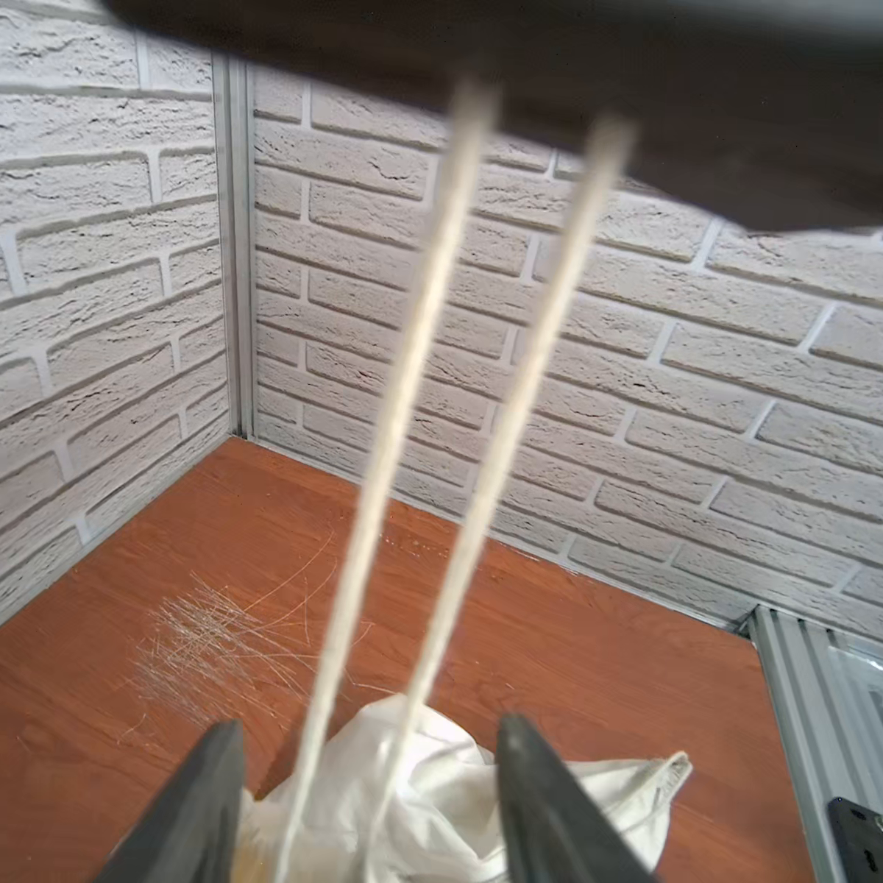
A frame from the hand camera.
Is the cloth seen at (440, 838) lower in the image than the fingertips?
Yes.
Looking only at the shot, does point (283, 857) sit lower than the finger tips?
Yes.
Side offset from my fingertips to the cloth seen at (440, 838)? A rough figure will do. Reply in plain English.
The left/right displacement of the cloth seen at (440, 838) relative to the tool tip is 4 cm right.
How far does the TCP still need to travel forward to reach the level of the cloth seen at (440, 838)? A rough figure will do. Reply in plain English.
Looking down the gripper's axis, the fingertips are behind the cloth seen at (440, 838) by 10 cm.
